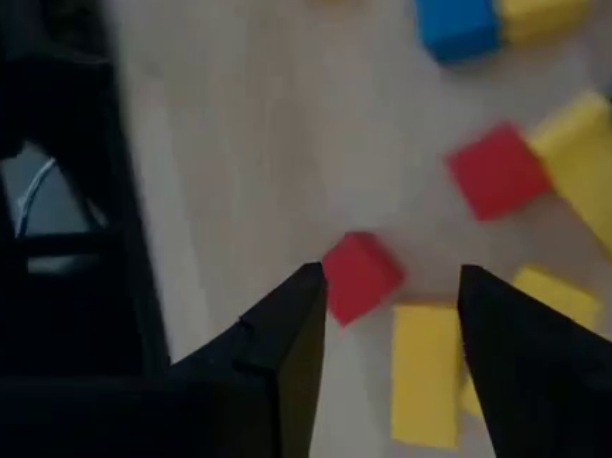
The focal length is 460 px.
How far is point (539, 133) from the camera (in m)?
0.167
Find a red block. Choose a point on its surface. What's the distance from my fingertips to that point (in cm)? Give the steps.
Where the fingertips would meet: at (393, 282), depth: about 10.9 cm
Red block: at (361, 274), depth: about 18.9 cm
Ahead = object depth - fingertip depth = 18.9 - 10.9 = 8.0 cm
Right of the fingertips: about -0.5 cm
Down from the fingertips: about 1.1 cm
Straight-line distance = sqrt(ahead^2 + right^2 + down^2) = sqrt(8.0^2 + (-0.5)^2 + 1.1^2) = 8.1 cm
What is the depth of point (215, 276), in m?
0.253
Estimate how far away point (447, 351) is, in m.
0.188
